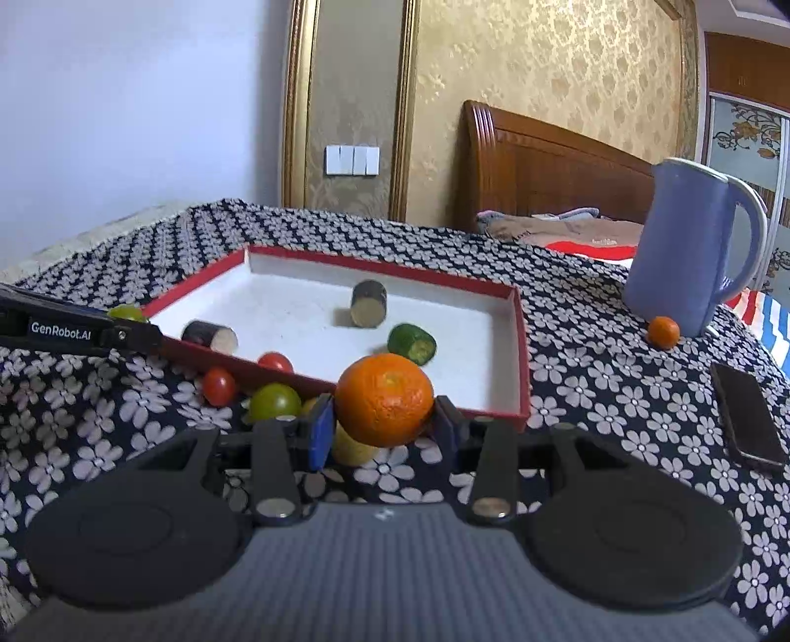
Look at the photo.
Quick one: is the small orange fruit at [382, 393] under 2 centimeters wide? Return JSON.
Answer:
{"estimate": false}
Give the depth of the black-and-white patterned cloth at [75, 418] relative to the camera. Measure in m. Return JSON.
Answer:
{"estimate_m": 0.193}
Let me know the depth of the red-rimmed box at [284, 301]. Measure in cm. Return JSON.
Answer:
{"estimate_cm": 37.7}
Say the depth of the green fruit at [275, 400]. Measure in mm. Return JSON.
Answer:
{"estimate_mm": 215}
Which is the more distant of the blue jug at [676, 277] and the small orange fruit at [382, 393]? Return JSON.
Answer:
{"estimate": "blue jug"}
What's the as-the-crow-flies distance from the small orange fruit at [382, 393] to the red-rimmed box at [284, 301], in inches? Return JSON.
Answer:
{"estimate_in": 10.6}
